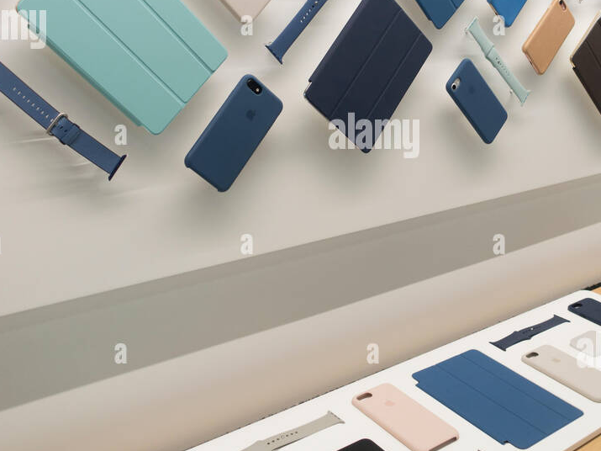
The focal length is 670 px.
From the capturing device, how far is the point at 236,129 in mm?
977

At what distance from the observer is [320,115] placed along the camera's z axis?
42.6 inches

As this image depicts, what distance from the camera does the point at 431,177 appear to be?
3.91 ft

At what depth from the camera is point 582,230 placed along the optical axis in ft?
4.94

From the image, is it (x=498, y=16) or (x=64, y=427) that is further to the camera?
(x=498, y=16)

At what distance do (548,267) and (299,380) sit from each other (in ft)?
2.13

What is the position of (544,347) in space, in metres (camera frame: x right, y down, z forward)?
(0.45, 0.23, 1.21)

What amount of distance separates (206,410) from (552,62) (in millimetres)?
943

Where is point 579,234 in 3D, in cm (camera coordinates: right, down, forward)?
(65, 2, 150)

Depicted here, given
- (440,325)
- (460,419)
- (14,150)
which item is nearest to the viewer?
(14,150)

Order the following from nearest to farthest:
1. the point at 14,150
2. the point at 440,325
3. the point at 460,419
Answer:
the point at 14,150 → the point at 460,419 → the point at 440,325

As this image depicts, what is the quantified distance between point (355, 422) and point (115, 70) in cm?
63

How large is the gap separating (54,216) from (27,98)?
0.16m

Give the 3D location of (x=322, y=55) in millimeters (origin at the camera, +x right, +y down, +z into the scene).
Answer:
(36, -274, 1062)

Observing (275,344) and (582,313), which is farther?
(582,313)

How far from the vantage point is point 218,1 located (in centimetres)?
97

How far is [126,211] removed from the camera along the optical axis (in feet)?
3.12

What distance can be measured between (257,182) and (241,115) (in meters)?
0.11

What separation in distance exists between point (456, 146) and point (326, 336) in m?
0.42

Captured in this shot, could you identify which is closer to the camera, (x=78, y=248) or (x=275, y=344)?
(x=78, y=248)

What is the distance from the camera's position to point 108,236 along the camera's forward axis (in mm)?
940

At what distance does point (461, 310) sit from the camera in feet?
4.39

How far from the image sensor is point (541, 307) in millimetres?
1410
